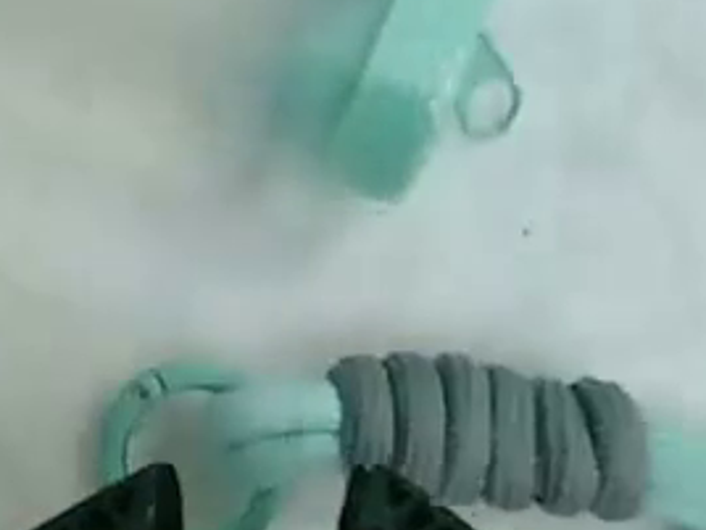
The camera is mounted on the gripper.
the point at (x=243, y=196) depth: 16.4 cm.
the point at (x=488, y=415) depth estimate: 15.6 cm.
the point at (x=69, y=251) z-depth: 15.8 cm.
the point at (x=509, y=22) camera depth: 17.5 cm.
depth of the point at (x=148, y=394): 15.5 cm.
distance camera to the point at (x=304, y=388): 15.7 cm.
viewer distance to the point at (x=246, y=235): 16.3 cm.
